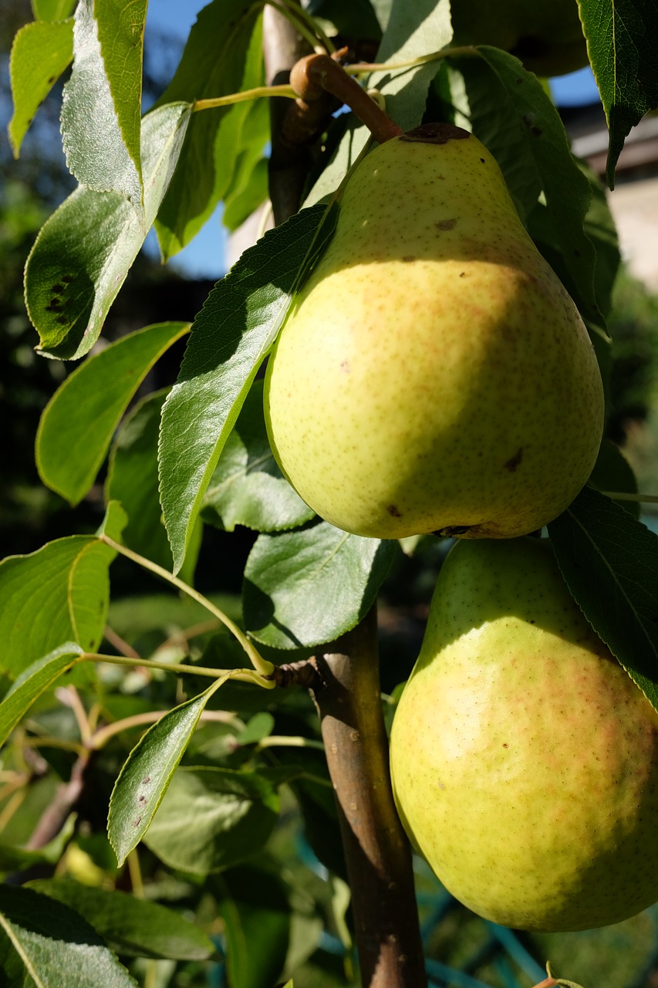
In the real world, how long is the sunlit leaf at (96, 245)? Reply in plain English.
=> Looks like 7.4 centimetres.
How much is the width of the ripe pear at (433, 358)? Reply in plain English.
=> Probably around 7.4 centimetres.
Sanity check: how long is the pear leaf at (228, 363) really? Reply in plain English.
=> Best guess, 9.3 centimetres.
